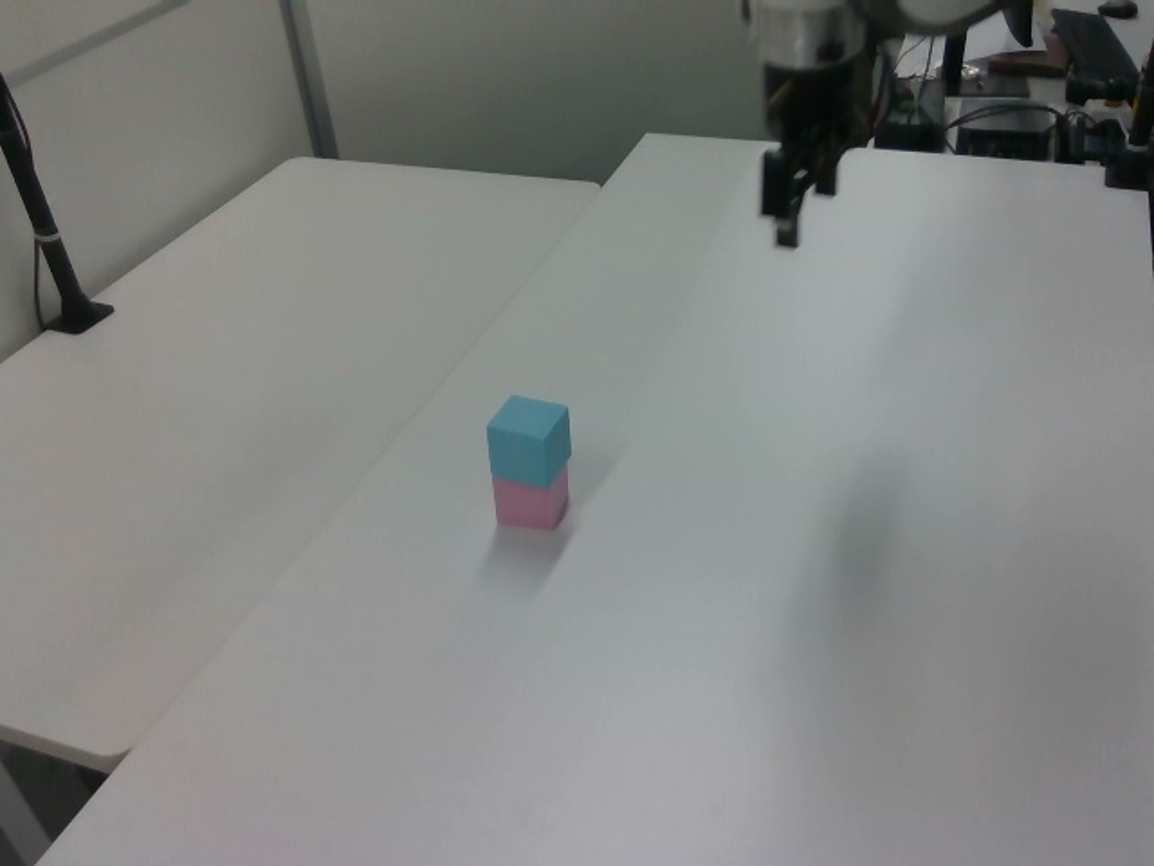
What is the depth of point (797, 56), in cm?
87.9
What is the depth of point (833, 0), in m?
0.846
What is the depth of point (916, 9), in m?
0.753
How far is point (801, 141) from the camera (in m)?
0.935
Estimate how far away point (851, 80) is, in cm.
91.4
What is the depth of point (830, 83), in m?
0.900
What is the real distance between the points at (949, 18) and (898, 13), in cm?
3.4
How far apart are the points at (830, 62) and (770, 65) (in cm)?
5.8
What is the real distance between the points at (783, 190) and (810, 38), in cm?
12.6
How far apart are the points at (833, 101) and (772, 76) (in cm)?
5.5
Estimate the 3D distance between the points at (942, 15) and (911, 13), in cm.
2.0
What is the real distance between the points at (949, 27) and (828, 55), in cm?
12.4
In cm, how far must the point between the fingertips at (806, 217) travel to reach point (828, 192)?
4.3
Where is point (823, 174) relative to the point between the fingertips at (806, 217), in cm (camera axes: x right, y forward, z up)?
1.8, 1.1, 4.3
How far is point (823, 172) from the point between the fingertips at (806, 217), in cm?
4.9
